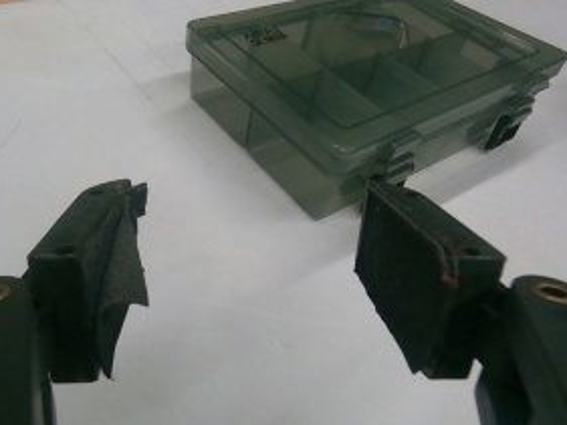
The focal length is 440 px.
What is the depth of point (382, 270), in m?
0.101
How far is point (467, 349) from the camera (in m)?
0.083
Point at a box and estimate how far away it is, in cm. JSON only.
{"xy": [315, 57], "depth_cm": 25.3}
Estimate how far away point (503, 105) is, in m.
0.257
